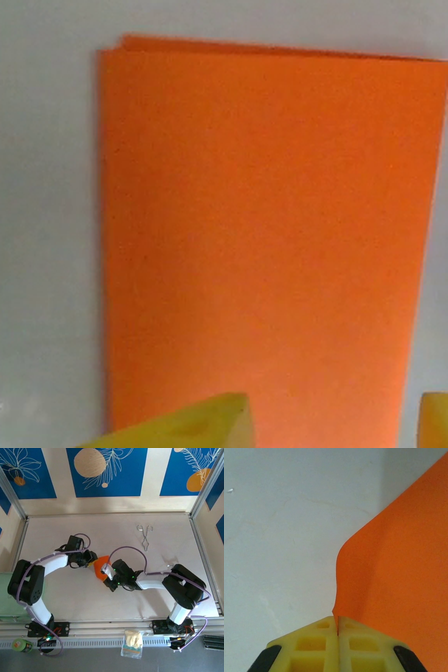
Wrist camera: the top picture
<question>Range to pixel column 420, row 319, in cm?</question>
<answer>19.7 centimetres</answer>
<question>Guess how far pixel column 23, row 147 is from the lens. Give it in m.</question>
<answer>0.114 metres</answer>
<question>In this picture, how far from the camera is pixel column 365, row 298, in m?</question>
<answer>0.177 metres</answer>
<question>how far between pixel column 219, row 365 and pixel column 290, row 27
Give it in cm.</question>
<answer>8.3 centimetres</answer>
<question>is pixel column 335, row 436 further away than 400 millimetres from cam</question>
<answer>no</answer>
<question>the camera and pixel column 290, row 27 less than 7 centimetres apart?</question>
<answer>no</answer>
